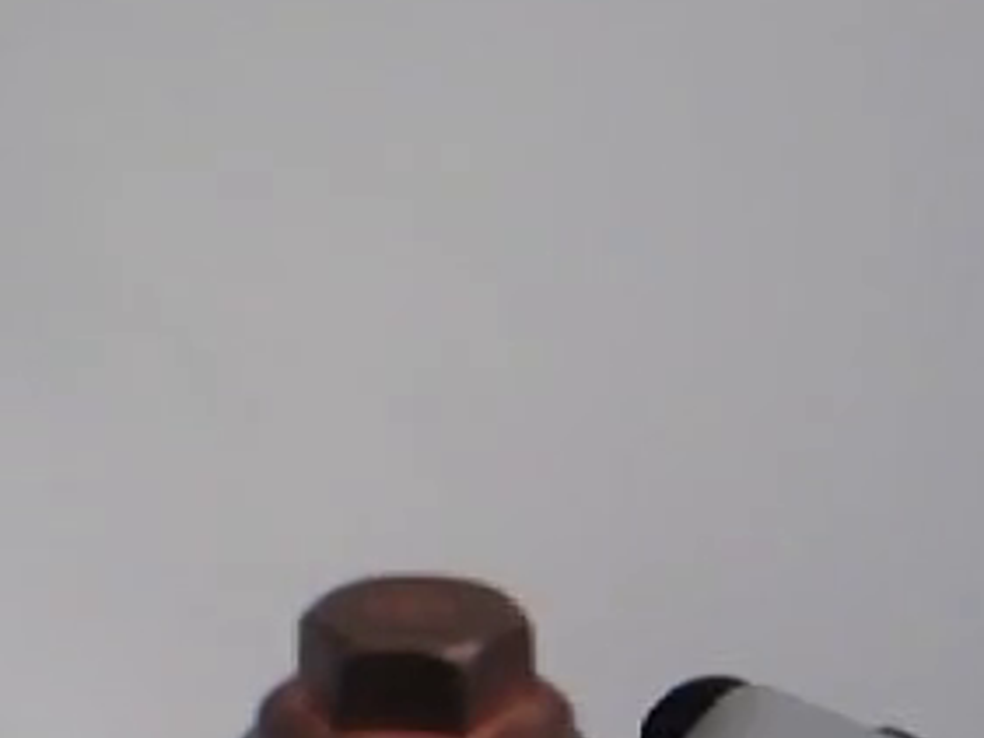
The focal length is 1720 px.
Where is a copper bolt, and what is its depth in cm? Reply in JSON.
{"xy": [411, 694], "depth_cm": 10.3}
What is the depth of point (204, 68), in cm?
76.6
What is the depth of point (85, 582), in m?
0.77
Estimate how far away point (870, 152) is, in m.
0.71
